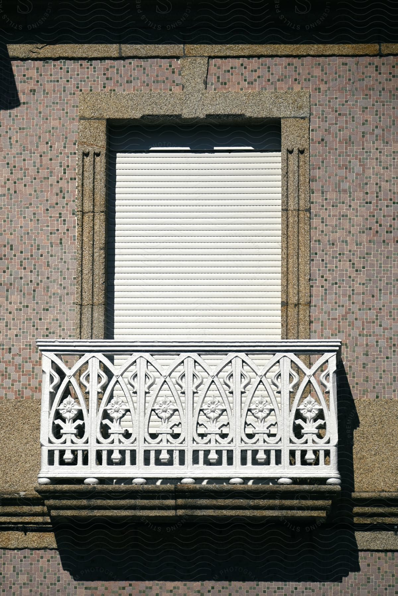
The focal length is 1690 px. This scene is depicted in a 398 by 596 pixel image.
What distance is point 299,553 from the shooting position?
17828 mm

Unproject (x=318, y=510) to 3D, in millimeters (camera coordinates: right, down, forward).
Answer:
(1198, 2126, 16875)

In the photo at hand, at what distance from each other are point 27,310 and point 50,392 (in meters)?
2.18

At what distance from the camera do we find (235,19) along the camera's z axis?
19.5 m

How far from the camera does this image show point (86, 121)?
63.2ft

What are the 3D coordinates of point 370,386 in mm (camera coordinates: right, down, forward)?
(1886, 973, 18516)

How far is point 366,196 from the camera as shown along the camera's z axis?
62.5 ft

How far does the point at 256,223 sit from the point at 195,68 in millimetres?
1921

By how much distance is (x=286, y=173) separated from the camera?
19.0 meters

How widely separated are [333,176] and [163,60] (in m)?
2.41

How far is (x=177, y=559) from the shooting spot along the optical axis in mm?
17844

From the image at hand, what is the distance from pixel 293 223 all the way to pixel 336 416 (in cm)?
287

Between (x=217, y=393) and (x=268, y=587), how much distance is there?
87.7 inches

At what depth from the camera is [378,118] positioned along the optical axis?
63.1 feet

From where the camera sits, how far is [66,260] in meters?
19.0

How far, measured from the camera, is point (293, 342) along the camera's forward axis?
16.9 meters

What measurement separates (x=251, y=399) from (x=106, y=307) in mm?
2840

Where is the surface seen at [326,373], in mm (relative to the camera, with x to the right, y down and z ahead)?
(1274, 759, 16906)
